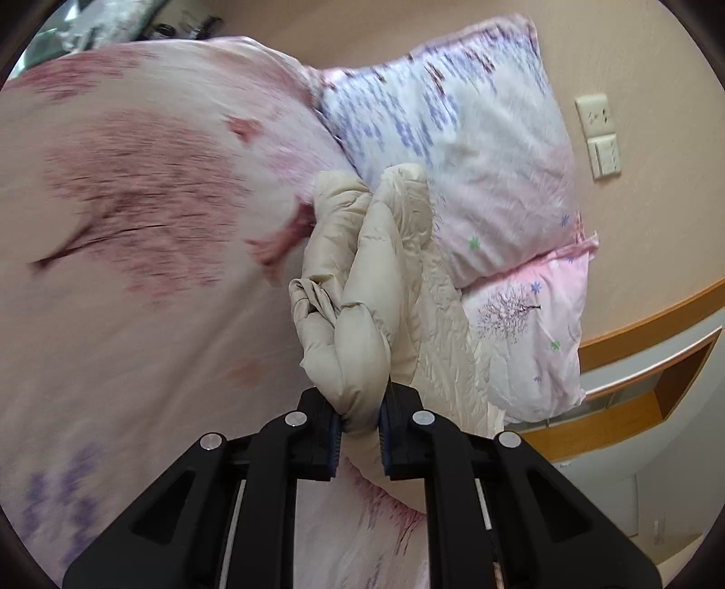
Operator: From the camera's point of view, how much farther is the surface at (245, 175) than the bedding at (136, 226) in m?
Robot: 0.08
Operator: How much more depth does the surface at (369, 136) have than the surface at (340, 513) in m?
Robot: 0.16
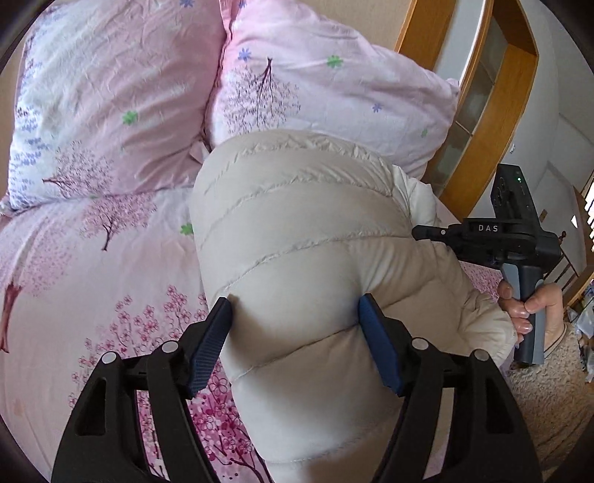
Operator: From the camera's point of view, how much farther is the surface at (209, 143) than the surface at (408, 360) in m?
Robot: 0.27
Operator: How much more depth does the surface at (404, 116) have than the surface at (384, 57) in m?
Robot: 0.09
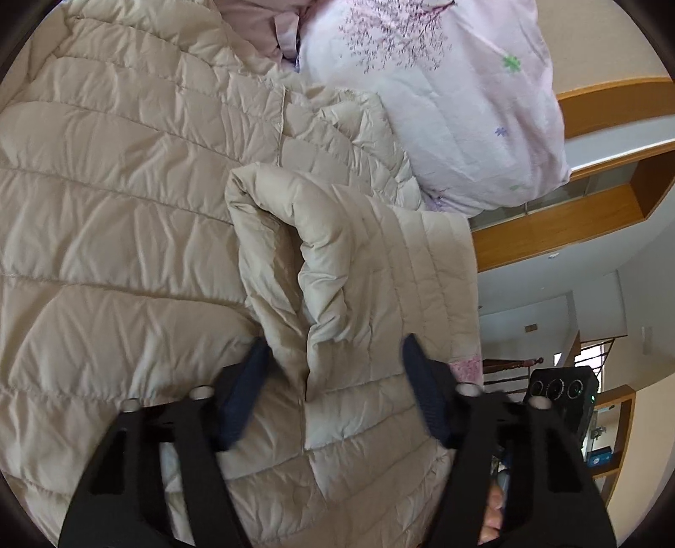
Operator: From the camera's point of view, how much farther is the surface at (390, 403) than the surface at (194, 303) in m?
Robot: 0.08
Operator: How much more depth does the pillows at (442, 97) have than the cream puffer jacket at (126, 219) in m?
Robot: 0.16
